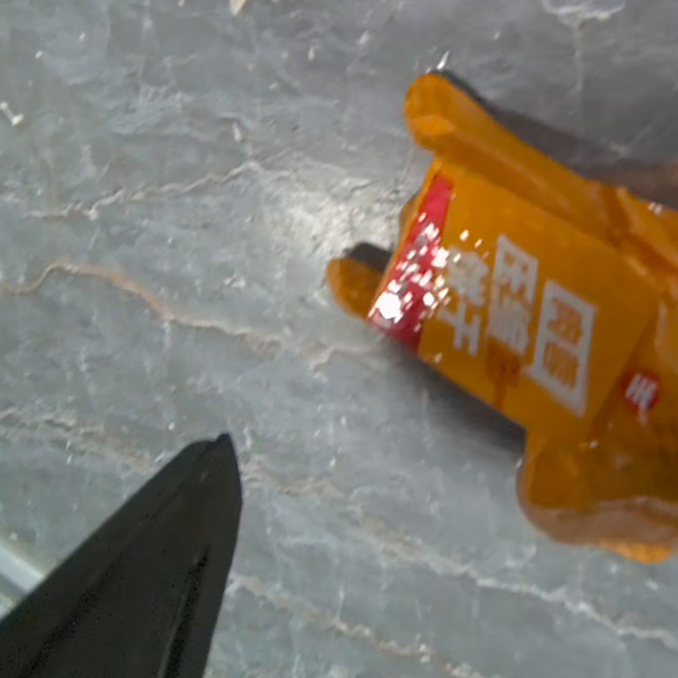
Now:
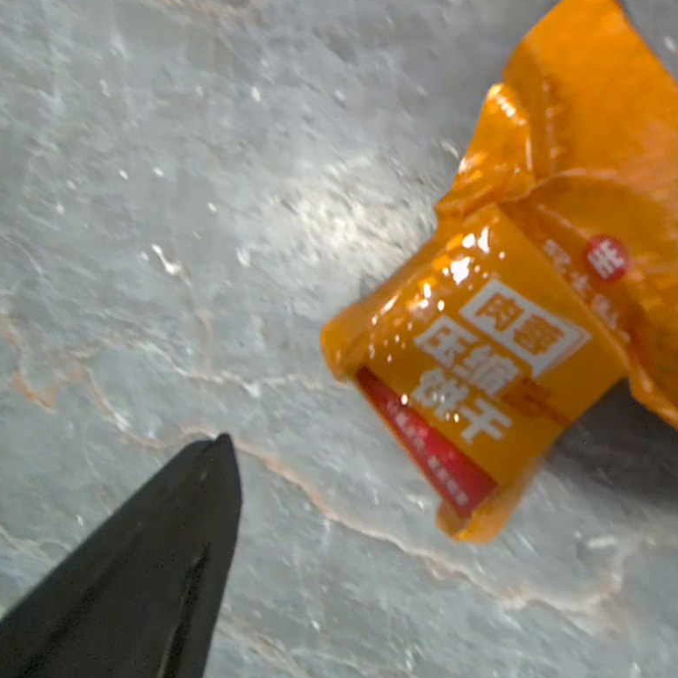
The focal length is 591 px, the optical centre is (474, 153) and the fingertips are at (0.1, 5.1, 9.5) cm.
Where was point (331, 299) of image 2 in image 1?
[140, 111]
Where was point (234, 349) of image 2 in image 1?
[73, 181]
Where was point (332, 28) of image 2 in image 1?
out of view
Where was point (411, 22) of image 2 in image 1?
out of view
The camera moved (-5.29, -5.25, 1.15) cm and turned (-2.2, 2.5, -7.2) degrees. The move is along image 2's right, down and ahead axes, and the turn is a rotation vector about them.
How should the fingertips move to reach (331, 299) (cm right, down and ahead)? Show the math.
Same point in image 1: (140, 111)
Lens distortion: small
With the camera's turn undone = (140, 111) rotated by (2.2, -2.5, 7.2) degrees = (113, 42)
Parallax in y = 42 − 299 = -257 px
Pixels from centre = 42 − 153 = -111 px
Depth = (focal length × move down − pixels from centre × move ahead) / parallax = (591 × (-5.25) − (-111) × 1.15) / (-257) = (-3102.75 − (-127.65)) / (-257) = -2975.1 / (-257) = 11.6 cm
Right of the camera ≈ -2.8 cm
Down from the camera ≈ 2.7 cm
Offset = (right, down, depth) − fingertips = (-2.8, 2.7, 11.6) − (0.1, 5.1, 9.5) = (-2.9, -2.4, 2.1) cm
Between the fingers? no
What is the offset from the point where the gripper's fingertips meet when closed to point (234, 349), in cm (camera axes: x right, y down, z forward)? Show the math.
Same point in image 1: (73, 181)
Lens distortion: small
With the camera's turn undone = (73, 181) rotated by (2.2, -2.5, 7.2) degrees = (35, 105)
Parallax in y = 105 − 349 = -244 px
Pixels from centre = 105 − 153 = -48 px
Depth = (focal length × move down − pixels from centre × move ahead) / parallax = (591 × (-5.25) − (-48) × 1.15) / (-244) = (-3102.75 − (-55.2)) / (-244) = -3047.55 / (-244) = 12.5 cm
Right of the camera ≈ -5.1 cm
Down from the camera ≈ 3.9 cm
Offset = (right, down, depth) − fingertips = (-5.1, 3.9, 12.5) − (0.1, 5.1, 9.5) = (-5.2, -1.2, 3.0) cm
Between the fingers? no
